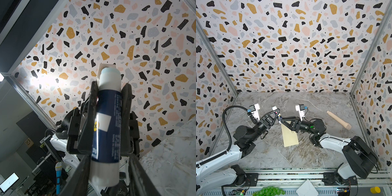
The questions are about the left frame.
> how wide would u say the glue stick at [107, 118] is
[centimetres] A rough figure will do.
Approximately 2 cm.
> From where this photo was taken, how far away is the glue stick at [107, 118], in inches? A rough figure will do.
Approximately 4 in.
